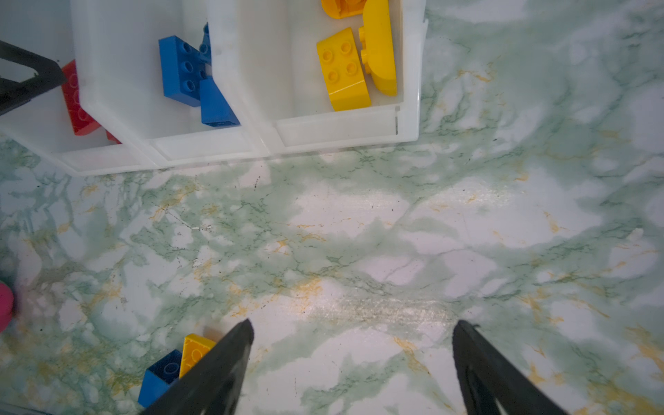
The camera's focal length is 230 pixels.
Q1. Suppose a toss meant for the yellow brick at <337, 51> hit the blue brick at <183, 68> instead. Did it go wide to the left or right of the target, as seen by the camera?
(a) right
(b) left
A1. b

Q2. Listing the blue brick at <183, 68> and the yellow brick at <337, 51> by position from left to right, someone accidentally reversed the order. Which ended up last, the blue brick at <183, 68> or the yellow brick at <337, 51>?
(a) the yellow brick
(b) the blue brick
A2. b

